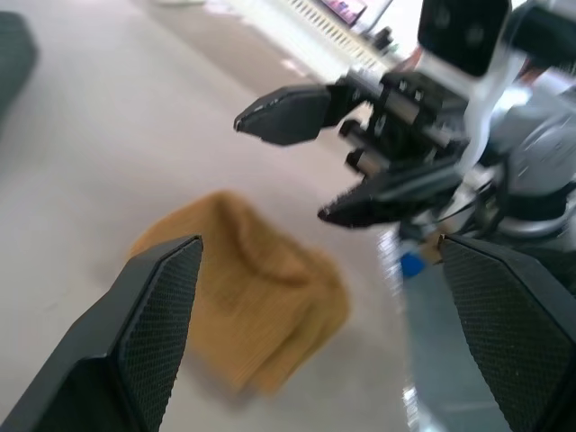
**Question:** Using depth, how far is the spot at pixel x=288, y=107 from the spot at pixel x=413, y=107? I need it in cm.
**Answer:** 5.9 cm

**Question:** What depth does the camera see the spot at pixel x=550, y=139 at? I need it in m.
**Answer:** 0.223 m

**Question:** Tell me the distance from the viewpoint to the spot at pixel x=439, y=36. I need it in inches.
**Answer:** 6.2 in

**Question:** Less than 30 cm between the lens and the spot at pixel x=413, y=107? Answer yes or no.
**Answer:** yes

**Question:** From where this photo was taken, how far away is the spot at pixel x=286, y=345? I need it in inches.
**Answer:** 6.4 in

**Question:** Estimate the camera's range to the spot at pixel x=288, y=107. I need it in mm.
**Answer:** 171 mm

